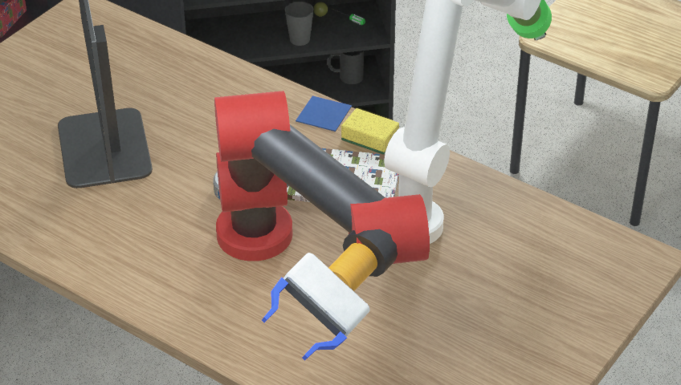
How far is the monitor near (87, 129) located from the tile near (324, 113)?
Answer:
0.48 meters
How far is the point at (96, 165) located from the sponge near (369, 131)?
Answer:
0.54 meters
How far is the point at (431, 216) located from the point at (205, 38)?
Answer:
1.50 meters
How far is the point at (524, 48) located from the point at (429, 157)?
Answer:
1.41 meters
How far is the point at (210, 104) located from the point at (361, 36)?
Answer:
1.09 meters
Depth check: which is nearer the camera, the tile near (324, 113) or the point at (361, 36)?
Answer:
The tile near (324, 113)
